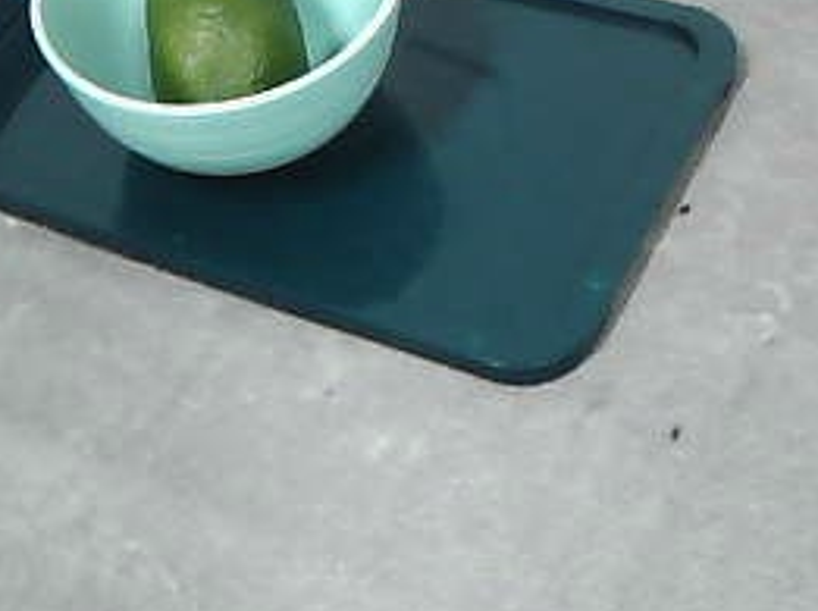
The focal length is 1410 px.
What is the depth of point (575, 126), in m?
0.47
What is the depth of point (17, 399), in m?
0.44
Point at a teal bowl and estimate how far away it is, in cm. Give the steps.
Location: (264, 126)
Endpoints: (29, 12), (399, 12)
Apparent span = 399 - 29 = 370 px
Real span ≈ 11.4 cm
Distance from the camera = focal length × real span / apparent span = 1410 × 11.4 / 370 = 43.4 cm
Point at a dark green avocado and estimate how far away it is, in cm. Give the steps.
Location: (224, 10)
Endpoints: (144, 22), (294, 5)
Apparent span = √((294 - 144)² + (22 - 5)²) = 151 px
Real span ≈ 4.8 cm
Distance from the camera = focal length × real span / apparent span = 1410 × 4.8 / 151 = 44.8 cm
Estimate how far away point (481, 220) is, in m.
0.45
